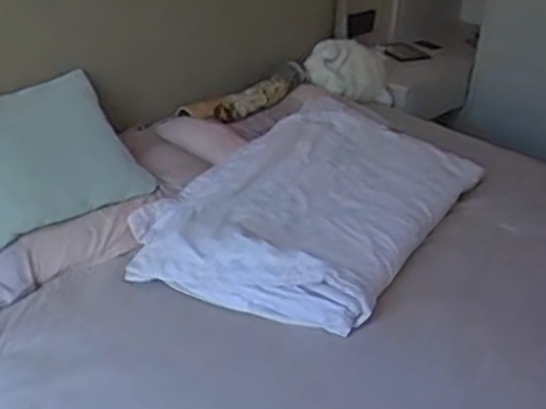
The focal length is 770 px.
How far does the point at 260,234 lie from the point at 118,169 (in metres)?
0.40

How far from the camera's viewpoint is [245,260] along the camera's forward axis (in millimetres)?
1542

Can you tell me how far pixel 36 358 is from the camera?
139.7cm

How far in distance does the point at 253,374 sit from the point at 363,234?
1.478ft

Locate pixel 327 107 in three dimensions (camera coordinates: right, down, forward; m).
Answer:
(0.150, -0.269, 2.135)

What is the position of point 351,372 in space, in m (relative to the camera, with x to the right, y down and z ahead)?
(0.140, 0.301, 1.378)

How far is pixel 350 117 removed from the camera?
2.11 meters

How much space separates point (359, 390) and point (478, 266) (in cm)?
47.8

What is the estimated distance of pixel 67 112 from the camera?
173.1cm

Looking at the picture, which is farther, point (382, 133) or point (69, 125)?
point (382, 133)

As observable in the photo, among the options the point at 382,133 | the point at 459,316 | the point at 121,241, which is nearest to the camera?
the point at 459,316

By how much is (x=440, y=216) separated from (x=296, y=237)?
0.41 m

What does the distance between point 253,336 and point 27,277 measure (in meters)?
0.48

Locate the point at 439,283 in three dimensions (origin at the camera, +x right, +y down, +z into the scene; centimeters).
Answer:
(35.0, 16.7, 162.8)

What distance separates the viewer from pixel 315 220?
172.1 cm

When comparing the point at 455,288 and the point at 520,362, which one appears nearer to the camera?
the point at 520,362

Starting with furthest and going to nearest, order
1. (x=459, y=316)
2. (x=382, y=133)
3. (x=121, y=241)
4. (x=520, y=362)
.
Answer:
1. (x=382, y=133)
2. (x=121, y=241)
3. (x=459, y=316)
4. (x=520, y=362)

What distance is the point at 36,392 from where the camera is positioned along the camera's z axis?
4.305 feet

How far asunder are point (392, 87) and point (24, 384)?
60.03 inches

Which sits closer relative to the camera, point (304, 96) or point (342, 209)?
point (342, 209)

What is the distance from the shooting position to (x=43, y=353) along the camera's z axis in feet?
4.63

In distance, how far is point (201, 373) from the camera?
1.38 metres

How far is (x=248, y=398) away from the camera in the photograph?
1331mm
